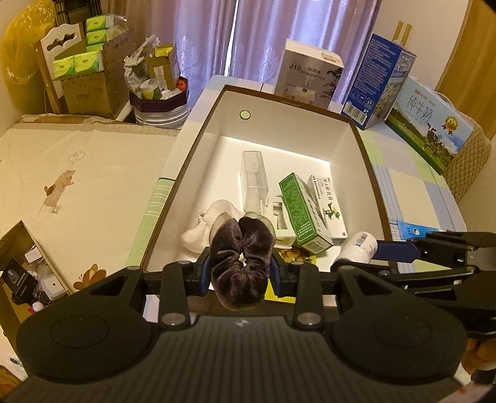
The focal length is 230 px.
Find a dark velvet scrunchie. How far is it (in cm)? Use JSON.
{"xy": [240, 263], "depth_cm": 12.5}
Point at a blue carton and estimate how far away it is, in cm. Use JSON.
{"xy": [381, 84], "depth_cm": 47.5}
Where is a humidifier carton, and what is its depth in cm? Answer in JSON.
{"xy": [310, 74], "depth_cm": 43.3}
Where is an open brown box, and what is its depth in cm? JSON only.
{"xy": [369, 174], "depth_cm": 29.6}
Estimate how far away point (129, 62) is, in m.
0.81
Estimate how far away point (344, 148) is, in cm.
39.7
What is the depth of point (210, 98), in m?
0.55
